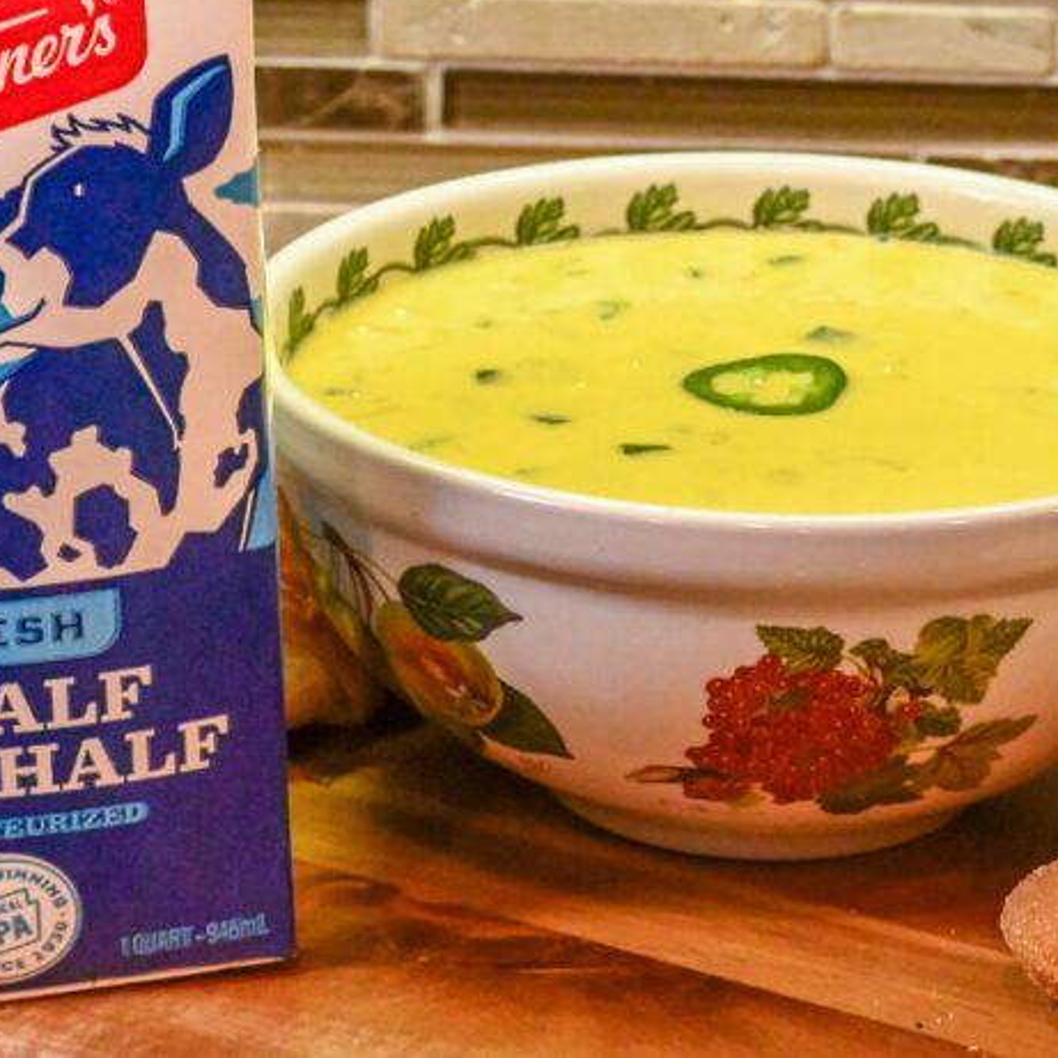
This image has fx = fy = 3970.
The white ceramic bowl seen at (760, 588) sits 0.733 m from the camera.
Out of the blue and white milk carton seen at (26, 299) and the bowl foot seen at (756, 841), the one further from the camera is the bowl foot.
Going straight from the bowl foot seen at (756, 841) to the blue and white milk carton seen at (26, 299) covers 0.202 m.
